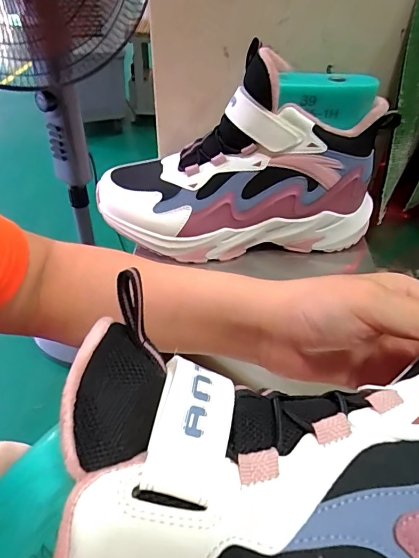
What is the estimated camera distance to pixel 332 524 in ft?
0.386

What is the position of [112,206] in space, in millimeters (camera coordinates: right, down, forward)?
(-92, -69, 390)

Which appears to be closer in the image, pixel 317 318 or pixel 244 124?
pixel 317 318

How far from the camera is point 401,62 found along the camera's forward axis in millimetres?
365

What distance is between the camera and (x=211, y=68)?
1.326 ft

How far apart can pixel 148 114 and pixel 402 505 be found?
225.2 centimetres

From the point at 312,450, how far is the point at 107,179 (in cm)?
33.4

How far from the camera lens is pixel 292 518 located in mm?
117

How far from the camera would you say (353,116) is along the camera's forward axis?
0.349 meters

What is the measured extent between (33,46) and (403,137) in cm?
73.6

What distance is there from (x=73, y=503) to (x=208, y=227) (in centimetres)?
28.8

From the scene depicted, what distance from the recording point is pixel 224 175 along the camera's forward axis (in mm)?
369

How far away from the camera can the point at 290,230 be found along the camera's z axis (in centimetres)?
39.3

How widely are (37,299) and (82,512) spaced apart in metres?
0.209

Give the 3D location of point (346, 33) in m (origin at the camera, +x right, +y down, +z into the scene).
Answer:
(0.153, -0.274, 0.462)

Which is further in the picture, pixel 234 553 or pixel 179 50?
pixel 179 50

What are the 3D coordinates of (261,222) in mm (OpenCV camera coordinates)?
(48, -52, 380)

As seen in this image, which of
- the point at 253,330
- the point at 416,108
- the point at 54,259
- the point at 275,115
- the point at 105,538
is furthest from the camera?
the point at 416,108

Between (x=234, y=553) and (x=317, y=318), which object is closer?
(x=234, y=553)

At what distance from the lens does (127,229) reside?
0.392 metres

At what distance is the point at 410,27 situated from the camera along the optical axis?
333 mm

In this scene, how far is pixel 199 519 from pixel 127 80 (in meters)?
2.457

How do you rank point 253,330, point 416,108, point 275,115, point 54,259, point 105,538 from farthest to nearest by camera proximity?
point 416,108, point 275,115, point 54,259, point 253,330, point 105,538
